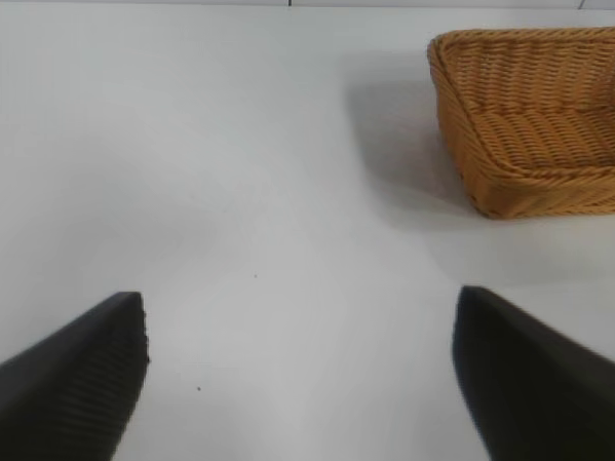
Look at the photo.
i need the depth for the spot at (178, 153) Approximately 19.2 inches.
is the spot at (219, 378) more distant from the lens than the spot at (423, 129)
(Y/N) N
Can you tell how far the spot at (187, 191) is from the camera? About 18.0 inches.
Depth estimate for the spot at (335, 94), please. It's 21.9 inches away.
